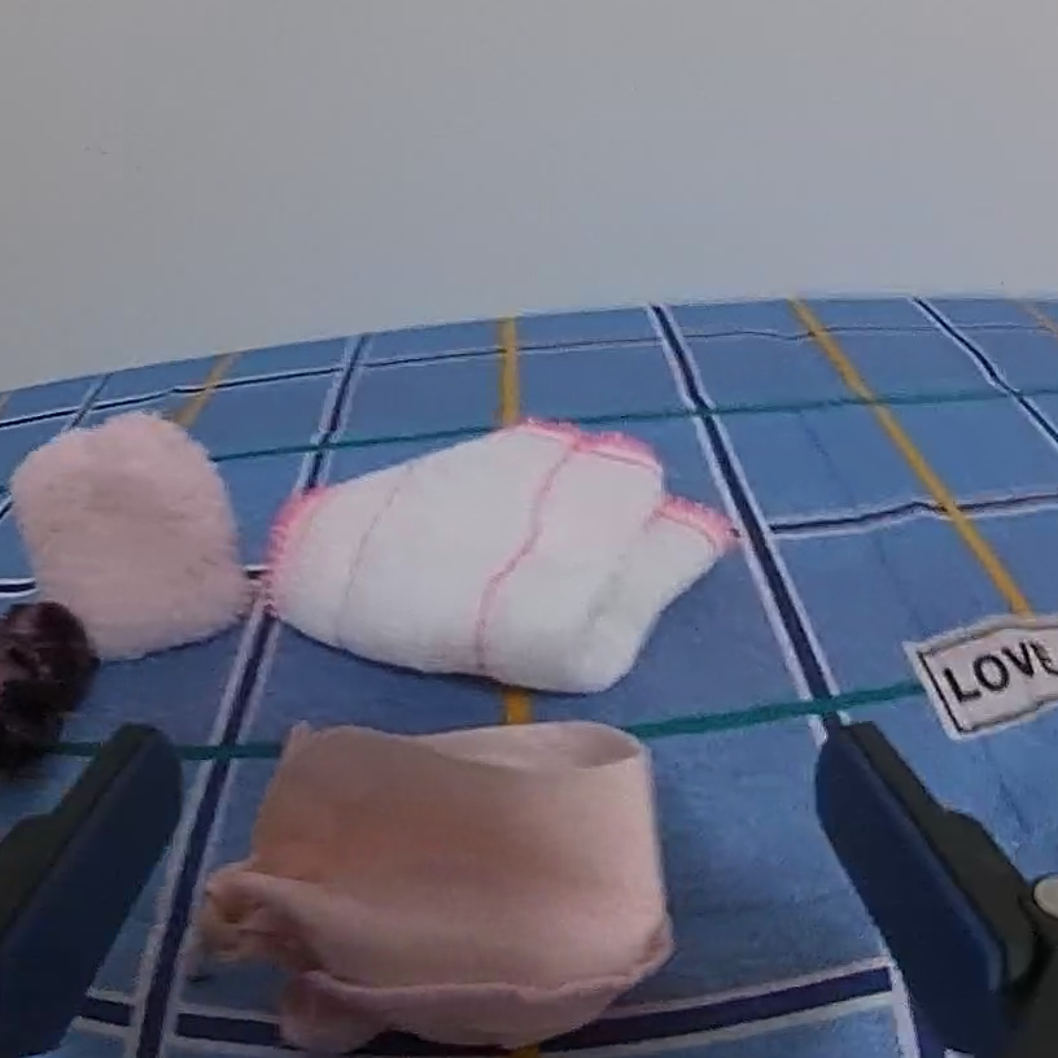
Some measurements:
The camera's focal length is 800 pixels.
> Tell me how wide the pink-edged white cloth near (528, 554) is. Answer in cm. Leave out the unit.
12.1
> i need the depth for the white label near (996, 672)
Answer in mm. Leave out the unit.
186
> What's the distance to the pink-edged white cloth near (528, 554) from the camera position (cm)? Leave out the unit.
20.1
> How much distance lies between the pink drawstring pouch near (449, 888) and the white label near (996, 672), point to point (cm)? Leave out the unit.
16.0
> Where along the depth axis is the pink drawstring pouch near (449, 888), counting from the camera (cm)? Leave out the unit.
12.5
